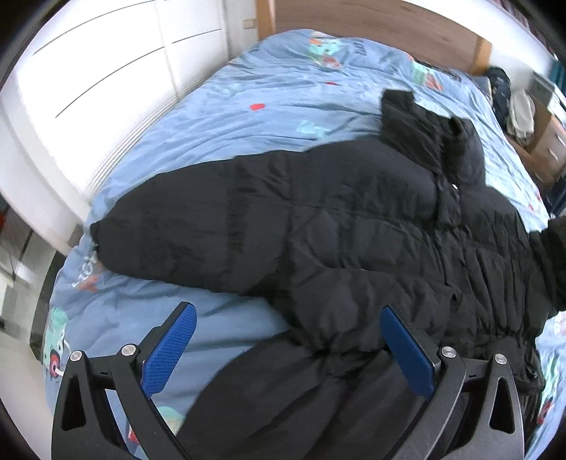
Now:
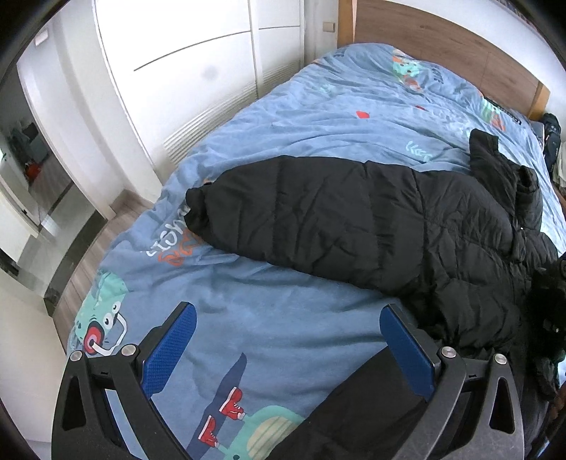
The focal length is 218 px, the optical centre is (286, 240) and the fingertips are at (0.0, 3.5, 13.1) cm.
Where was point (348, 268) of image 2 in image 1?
[197, 274]
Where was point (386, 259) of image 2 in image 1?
[233, 260]
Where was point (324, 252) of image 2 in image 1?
[176, 263]
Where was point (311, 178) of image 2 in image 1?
[170, 192]
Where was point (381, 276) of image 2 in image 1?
[228, 279]
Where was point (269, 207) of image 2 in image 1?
[136, 228]
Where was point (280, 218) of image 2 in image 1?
[143, 237]
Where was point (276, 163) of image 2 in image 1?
[148, 184]
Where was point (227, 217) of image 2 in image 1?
[111, 244]
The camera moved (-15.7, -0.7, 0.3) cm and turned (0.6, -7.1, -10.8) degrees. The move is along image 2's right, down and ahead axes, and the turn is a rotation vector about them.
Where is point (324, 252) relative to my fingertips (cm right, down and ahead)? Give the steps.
Same point in image 1: (176, 263)
Lens distortion: too large to triangulate
Estimated depth ≈ 26.1 cm
Right of the camera = (x − centre x) × depth ÷ focal length = (324 − 286) × 26.1 ÷ 218 = 4.5 cm
Down from the camera = (y − centre y) × depth ÷ focal length = (252 − 240) × 26.1 ÷ 218 = 1.4 cm
Offset = (right, down, depth) − fingertips = (4.5, 1.4, 26.1) − (0.0, 3.5, 13.1) = (4.5, -2.1, 13.0) cm
If I closed now, would that point be between the fingertips? no
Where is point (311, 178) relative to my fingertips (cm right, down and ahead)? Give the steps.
Same point in image 1: (170, 192)
Lens distortion: too large to triangulate
Estimated depth ≈ 30.6 cm
Right of the camera ≈ 3.7 cm
Down from the camera ≈ -9.0 cm
Offset = (right, down, depth) − fingertips = (3.7, -9.0, 30.6) − (0.0, 3.5, 13.1) = (3.7, -12.5, 17.5) cm
If I closed now, would that point be between the fingertips? no
